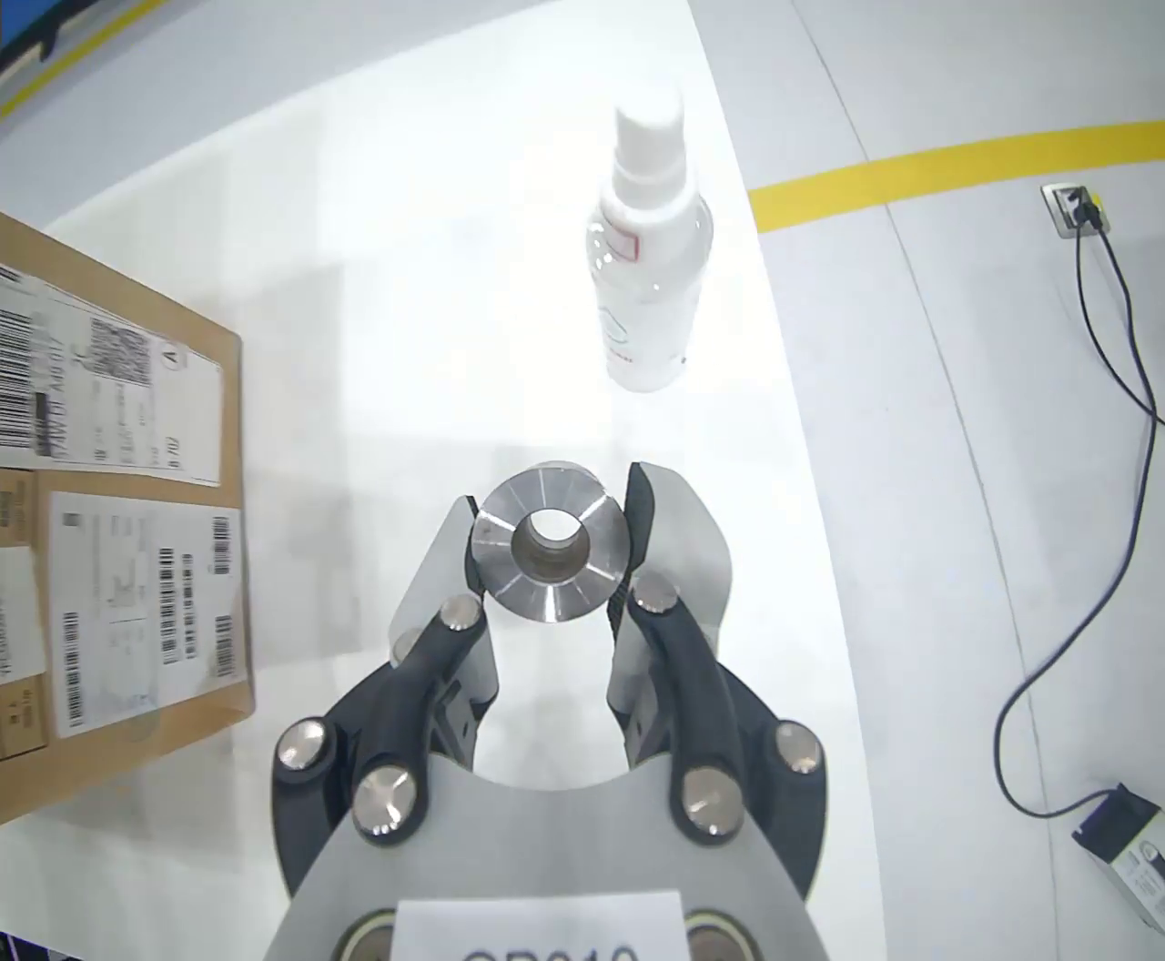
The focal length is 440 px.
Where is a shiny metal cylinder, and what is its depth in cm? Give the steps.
Position in the image: (543, 579)
Edge pixels: (519, 473), (582, 614)
Size in the image = sqrt((582 - 519)**2 + (614 - 473)**2) = 154 px
Real size ~ 3.8 cm
Depth = focal length * real size / size in the image = 440 * 3.8 / 154 = 10.9 cm
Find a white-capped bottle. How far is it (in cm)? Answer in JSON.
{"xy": [649, 231], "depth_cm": 11.4}
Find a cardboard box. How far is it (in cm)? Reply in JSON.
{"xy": [123, 585], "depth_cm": 19.0}
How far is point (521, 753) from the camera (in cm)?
22.8
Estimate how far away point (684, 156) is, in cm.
10.3
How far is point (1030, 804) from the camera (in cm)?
64.7
